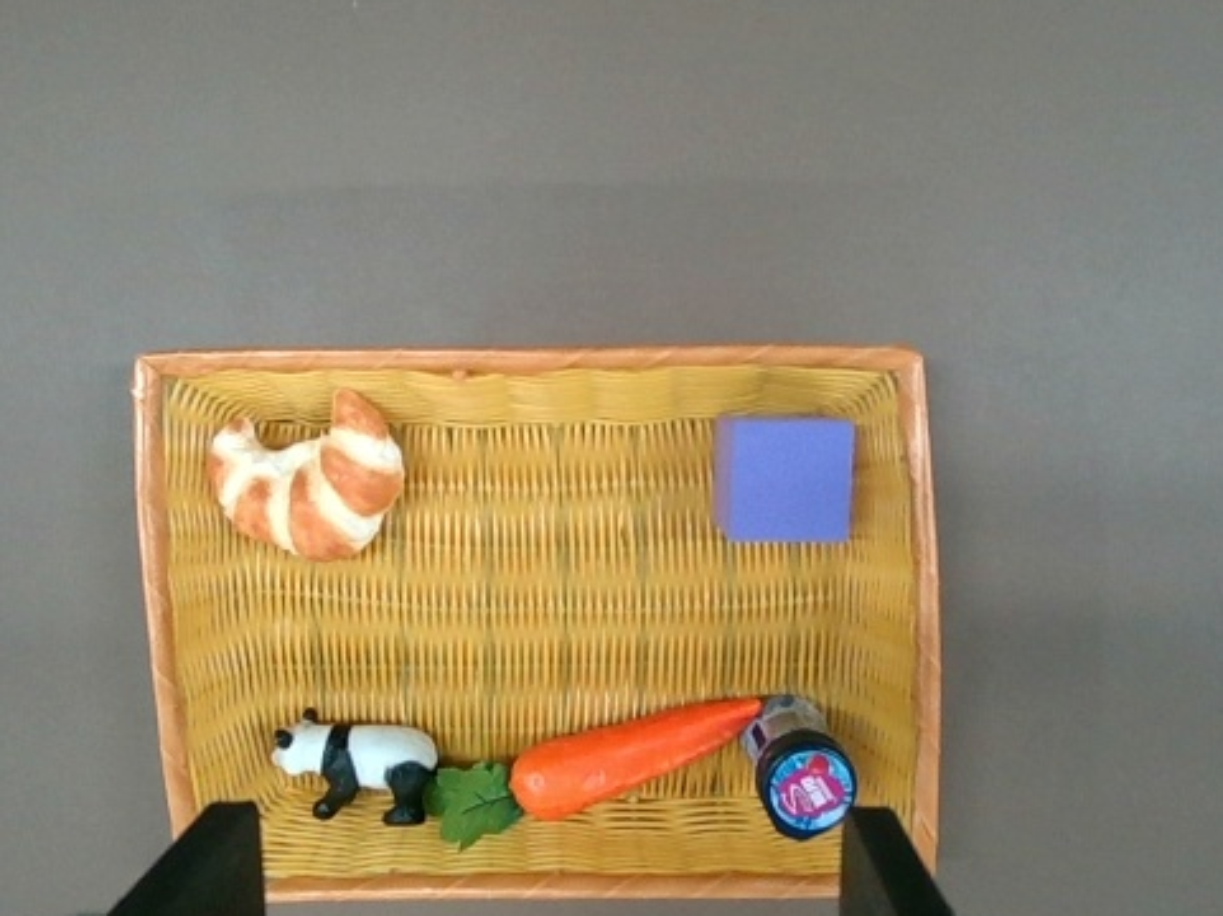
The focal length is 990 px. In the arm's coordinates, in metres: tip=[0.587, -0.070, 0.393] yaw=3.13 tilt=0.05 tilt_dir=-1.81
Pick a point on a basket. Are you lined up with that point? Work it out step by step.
Basket: at (550, 583)
Spot straight below the gripper: (589, 574)
Error right in the image ~ -0.022 m
Error up in the image ~ -0.004 m
Image right, in the arm's axes = (cos(yaw), sin(yaw)) = (cos(3.13), sin(3.13)) = (-1.000, 0.012)
Image up, in the arm's axes = (-sin(yaw), cos(yaw)) = (-0.012, -1.000)
Move = error right * image right + error up * image up = -0.022 * (-1.000, 0.012) + (-0.004) * (-0.012, -1.000) = (0.022, 0.004) m
Target = tip + move = (0.587, -0.070) + (0.022, 0.004) = (0.609, -0.066) m
Distance to move = sqrt(0.022**2 + 0.004**2) = 0.022 m
Lined up (within 0.02 m)? 0.022 >= 0.02, so no
